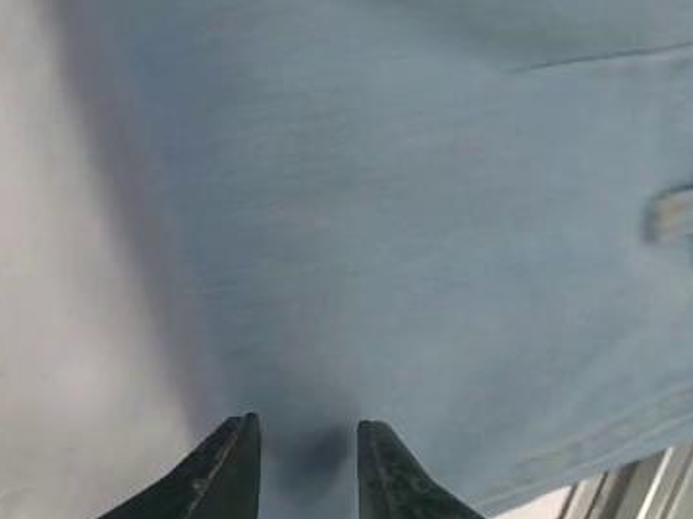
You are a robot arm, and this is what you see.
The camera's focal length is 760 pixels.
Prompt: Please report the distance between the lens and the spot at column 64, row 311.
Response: About 15.5 cm

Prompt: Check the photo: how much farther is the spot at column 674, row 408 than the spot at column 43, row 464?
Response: About 9.3 cm

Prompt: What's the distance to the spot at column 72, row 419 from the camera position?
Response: About 15.8 cm

